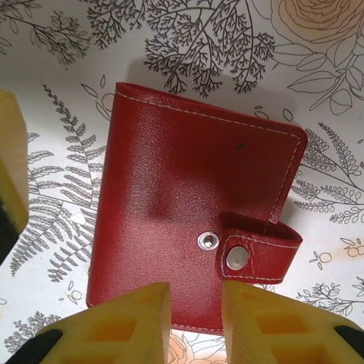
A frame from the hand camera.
What's the spatial distance between the wallet seen at (190, 190) and the silver snap seen at (236, 258)?
Answer: 1.2 inches
What's the spatial distance between the spot at pixel (230, 225) and the spot at pixel (258, 140)?
Answer: 1.4 inches
What's the spatial distance between the strap seen at (270, 248) and the spot at pixel (294, 142)?
Answer: 1.7 inches
What's the spatial distance between the spot at pixel (70, 189) and the spot at pixel (310, 165)?
Answer: 4.2 inches
What's the spatial distance between the spot at pixel (184, 42) and the spot at pixel (245, 116)?
Answer: 1.5 inches
the depth at the silver snap seen at (236, 258)?
Answer: 4.5 inches
